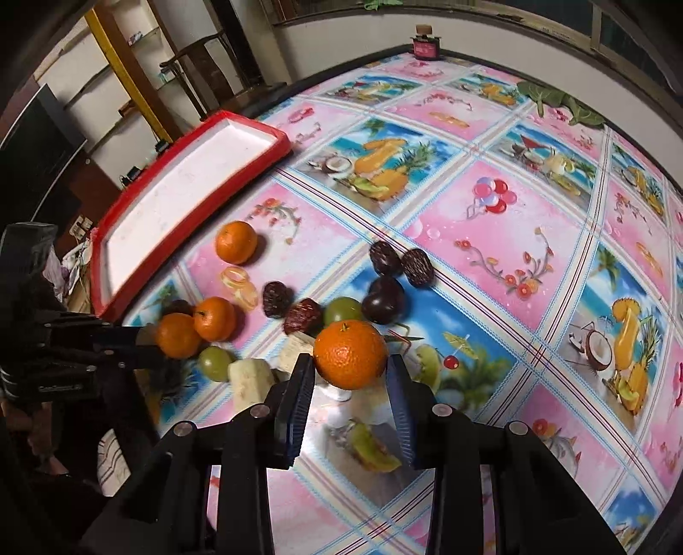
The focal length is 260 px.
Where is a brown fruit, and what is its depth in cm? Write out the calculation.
Location: (304, 316)
Endpoints: (285, 316), (322, 316)
Apparent size = 322 − 285 = 37 px
Actual size ≈ 2.4 cm
Distance = focal length × actual size ÷ apparent size = 260 × 2.4 ÷ 37 = 16.9 cm
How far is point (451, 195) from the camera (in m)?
0.20
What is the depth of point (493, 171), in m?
0.21
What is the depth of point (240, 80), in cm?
125.6
